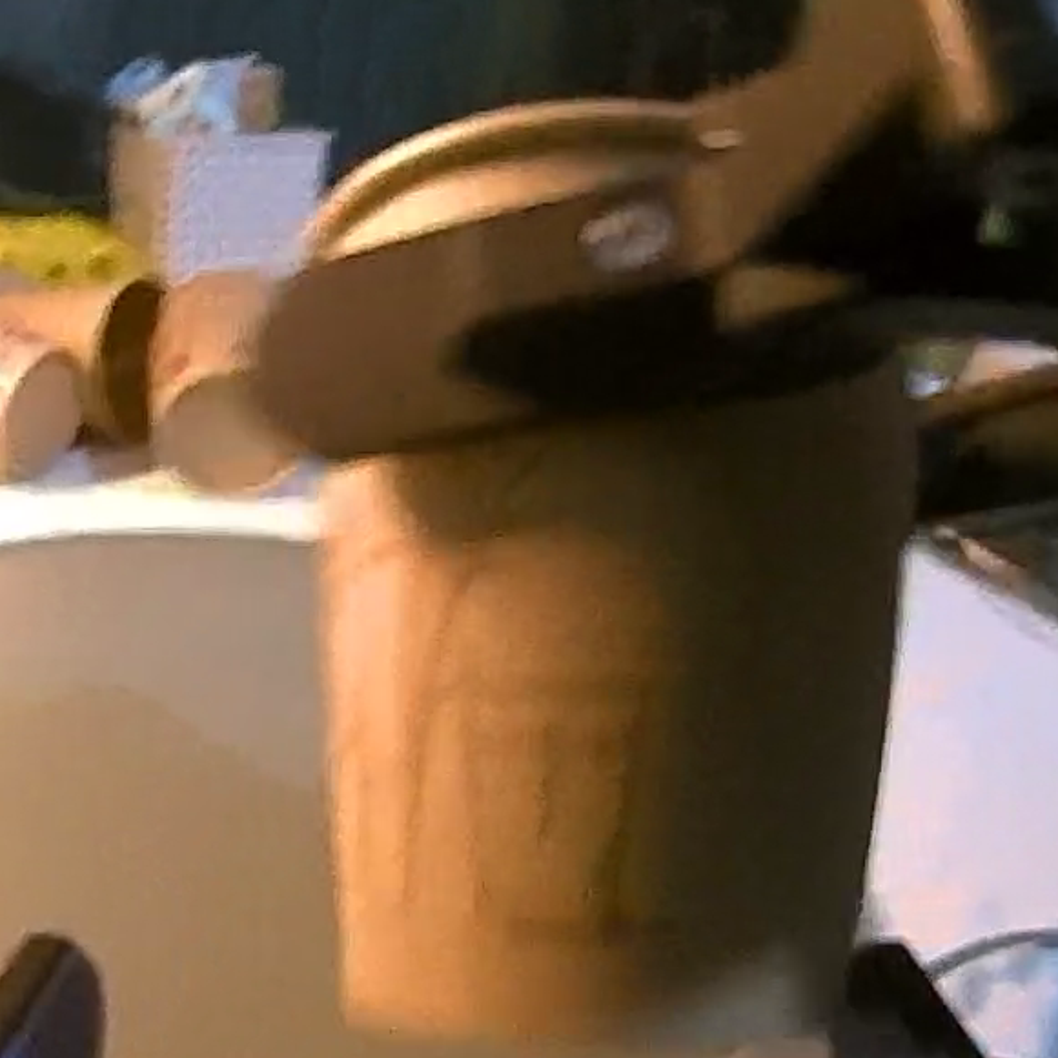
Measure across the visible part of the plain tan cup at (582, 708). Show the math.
Actual size ~ 5.3 cm
Edges: (328, 708), (887, 708)
Size in the image = 887 - 328 = 559 px
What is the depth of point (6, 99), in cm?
59.5
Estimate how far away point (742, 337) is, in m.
0.072
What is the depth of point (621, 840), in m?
0.093
